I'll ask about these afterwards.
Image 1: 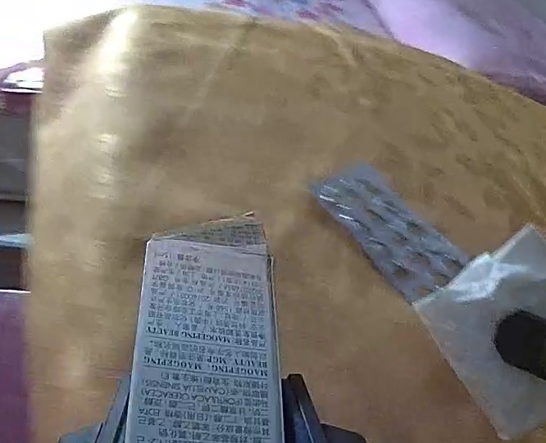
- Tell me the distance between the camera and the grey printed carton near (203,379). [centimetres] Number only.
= 9.9
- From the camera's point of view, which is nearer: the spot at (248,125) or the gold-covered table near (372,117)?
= spot at (248,125)
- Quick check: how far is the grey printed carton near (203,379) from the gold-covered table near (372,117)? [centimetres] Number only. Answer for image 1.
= 27.6
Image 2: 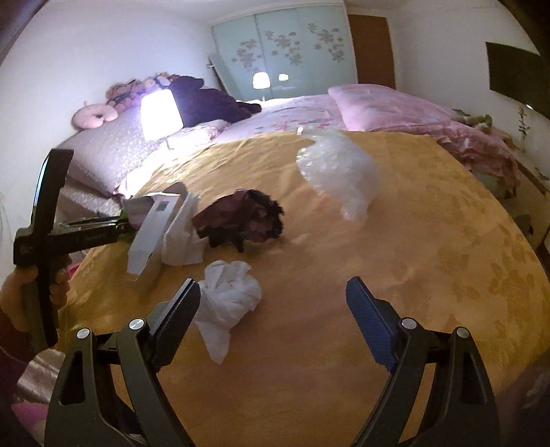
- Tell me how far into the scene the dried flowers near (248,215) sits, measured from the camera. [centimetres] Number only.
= 18.1
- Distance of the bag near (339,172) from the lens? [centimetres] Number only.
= 18.5
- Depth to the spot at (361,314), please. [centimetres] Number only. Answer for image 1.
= 20.5
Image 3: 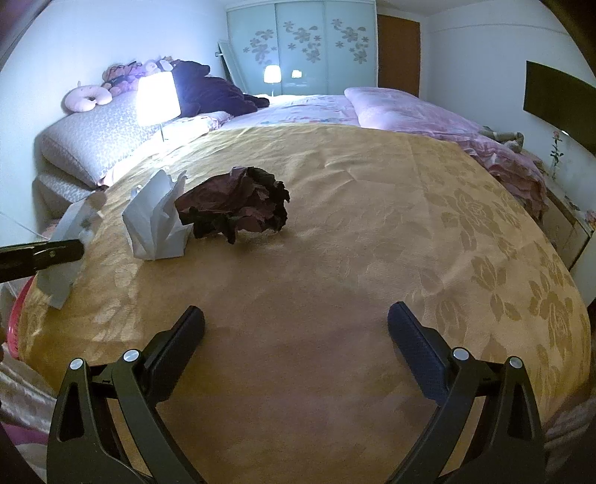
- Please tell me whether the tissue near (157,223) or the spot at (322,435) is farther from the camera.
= tissue near (157,223)
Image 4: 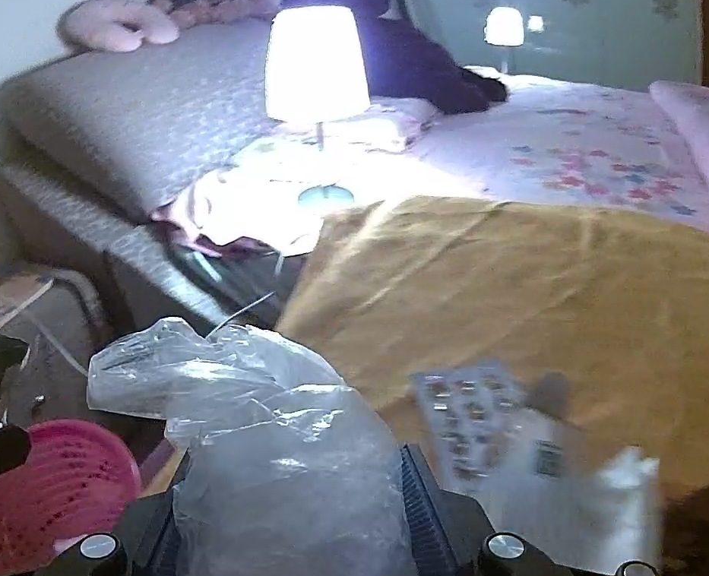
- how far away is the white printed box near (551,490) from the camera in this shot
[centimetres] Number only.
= 14.8
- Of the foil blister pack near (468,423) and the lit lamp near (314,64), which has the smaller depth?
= foil blister pack
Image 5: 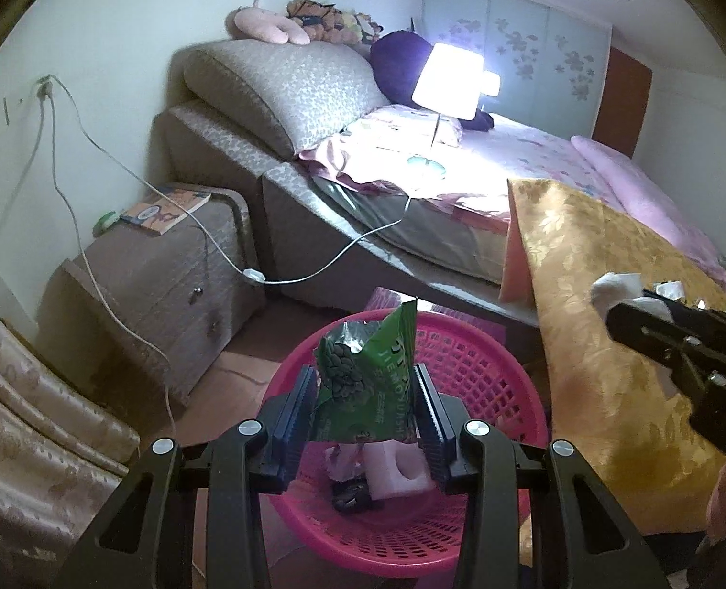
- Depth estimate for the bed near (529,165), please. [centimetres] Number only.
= 90.1
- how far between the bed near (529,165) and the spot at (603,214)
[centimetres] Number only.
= 72.3
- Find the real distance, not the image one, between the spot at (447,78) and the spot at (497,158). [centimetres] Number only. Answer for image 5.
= 45.4
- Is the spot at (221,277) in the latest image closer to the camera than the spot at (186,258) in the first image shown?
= no
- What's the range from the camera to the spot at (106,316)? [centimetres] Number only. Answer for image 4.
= 87.9
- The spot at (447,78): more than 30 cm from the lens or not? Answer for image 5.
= yes
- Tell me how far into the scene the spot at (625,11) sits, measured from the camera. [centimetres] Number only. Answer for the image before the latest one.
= 248.4
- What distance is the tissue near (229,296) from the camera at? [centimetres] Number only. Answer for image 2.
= 12.4
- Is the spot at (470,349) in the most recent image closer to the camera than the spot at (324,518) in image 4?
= no
